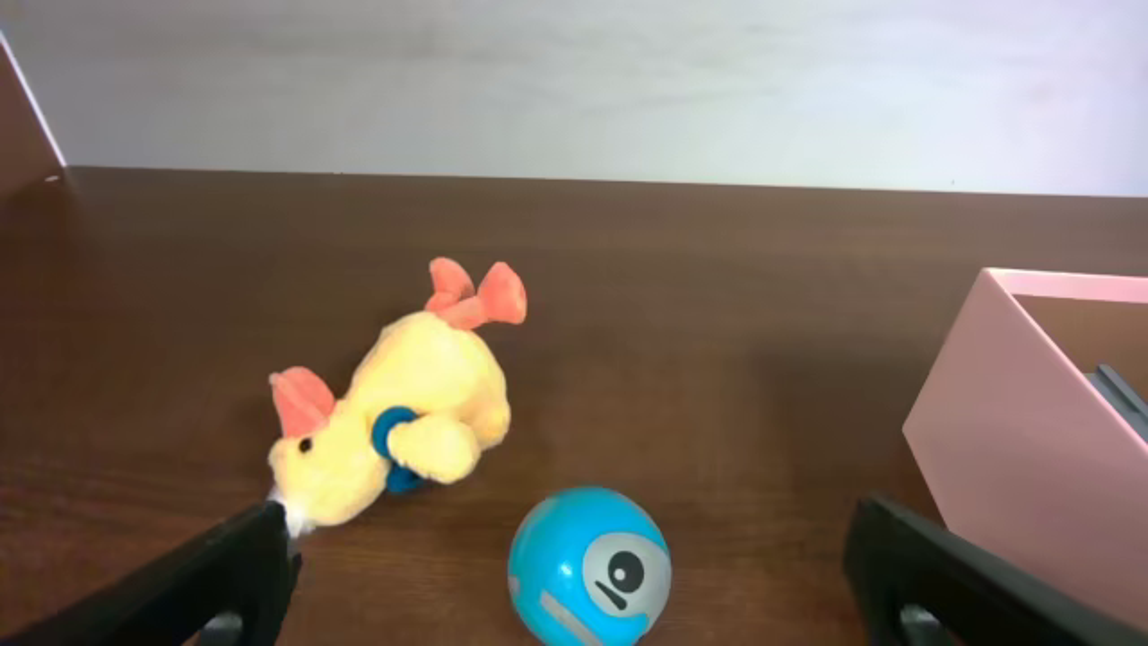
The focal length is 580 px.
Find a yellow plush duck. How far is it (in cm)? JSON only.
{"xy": [420, 415], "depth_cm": 25.9}
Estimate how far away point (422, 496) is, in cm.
27.6
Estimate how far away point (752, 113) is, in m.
0.557
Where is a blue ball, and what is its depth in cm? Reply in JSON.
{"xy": [587, 573], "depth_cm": 18.6}
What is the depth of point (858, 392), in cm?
34.2
